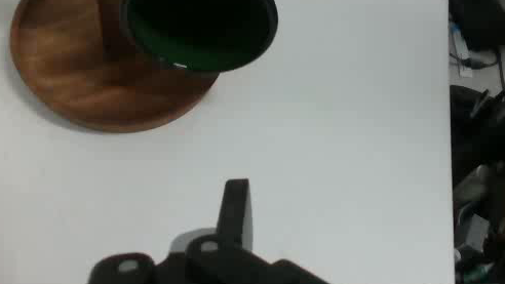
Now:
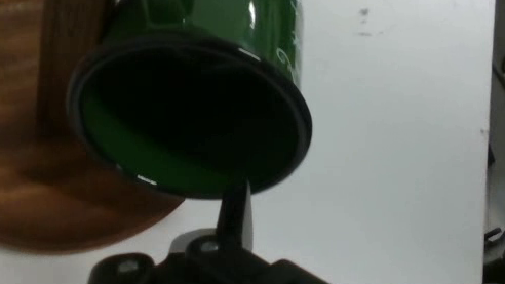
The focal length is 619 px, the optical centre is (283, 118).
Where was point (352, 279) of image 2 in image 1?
[347, 118]
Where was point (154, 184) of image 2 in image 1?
[185, 67]
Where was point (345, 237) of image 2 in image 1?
[338, 91]
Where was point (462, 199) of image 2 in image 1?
[429, 50]
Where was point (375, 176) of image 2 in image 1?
[356, 45]
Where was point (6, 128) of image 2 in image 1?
[86, 56]
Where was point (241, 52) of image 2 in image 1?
out of view
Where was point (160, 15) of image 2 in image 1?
out of view
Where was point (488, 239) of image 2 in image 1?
[502, 98]
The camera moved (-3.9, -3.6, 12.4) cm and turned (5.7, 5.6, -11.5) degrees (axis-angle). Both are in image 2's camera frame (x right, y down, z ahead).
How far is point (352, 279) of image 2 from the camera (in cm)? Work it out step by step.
Match in image 1: (347, 118)
Lens distortion: small
With the camera's turn undone = (347, 118) rotated by (-5.7, -5.6, 11.5) degrees = (279, 186)
Shift in y = 186 − 279 = -93 px
Pixels from centre = 186 − 118 = 68 px
Depth = (focal length × move down − pixels from centre × move ahead) ÷ shift = (619 × (-3.6) − 68 × 12.4) ÷ (-93) = (-2228.4 − 843.2) ÷ (-93) = -3071.6 ÷ (-93) = 33.0 cm
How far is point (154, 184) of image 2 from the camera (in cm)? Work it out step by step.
Match in image 1: (185, 67)
Lens distortion: small
With the camera's turn undone = (185, 67) rotated by (-5.7, -5.6, 11.5) degrees = (129, 103)
Shift in y = 103 − 184 = -81 px
Pixels from centre = 103 − 118 = -15 px
Depth = (focal length × move down − pixels from centre × move ahead) ÷ shift = (619 × (-3.6) − (-15) × 12.4) ÷ (-81) = (-2228.4 − (-186)) ÷ (-81) = -2042.4 ÷ (-81) = 25.2 cm
